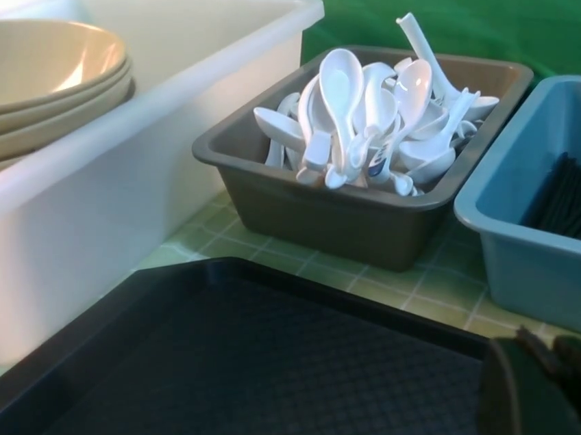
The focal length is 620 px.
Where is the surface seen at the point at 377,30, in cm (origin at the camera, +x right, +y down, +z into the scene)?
(10.3, -22.2, 73.5)

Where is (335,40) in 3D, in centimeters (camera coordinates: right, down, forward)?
(5.6, -22.1, 77.5)

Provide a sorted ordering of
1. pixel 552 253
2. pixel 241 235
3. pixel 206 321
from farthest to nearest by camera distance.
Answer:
1. pixel 241 235
2. pixel 206 321
3. pixel 552 253

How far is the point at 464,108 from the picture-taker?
554 millimetres

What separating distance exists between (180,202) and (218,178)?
6.3 cm

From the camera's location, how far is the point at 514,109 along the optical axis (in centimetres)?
57.0

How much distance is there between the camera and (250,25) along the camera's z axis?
2.433ft

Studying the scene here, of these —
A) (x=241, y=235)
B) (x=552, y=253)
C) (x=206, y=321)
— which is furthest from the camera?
(x=241, y=235)

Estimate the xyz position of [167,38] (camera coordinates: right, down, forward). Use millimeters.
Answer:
(-161, -235, 821)

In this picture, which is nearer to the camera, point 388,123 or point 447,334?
point 447,334

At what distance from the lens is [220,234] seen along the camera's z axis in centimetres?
59.0

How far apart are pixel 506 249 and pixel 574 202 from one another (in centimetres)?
18.9

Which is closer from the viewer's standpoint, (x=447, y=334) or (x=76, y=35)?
(x=447, y=334)

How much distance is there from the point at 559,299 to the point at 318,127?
22.9cm

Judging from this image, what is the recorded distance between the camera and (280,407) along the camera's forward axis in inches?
15.95

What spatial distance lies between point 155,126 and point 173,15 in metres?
0.34

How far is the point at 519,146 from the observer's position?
52.0cm

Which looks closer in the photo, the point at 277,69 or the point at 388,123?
the point at 388,123

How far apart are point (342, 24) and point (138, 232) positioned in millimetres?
381

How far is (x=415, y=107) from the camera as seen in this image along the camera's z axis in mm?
529

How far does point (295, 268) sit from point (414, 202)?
0.14m

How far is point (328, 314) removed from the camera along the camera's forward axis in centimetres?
47.8

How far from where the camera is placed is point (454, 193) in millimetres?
457
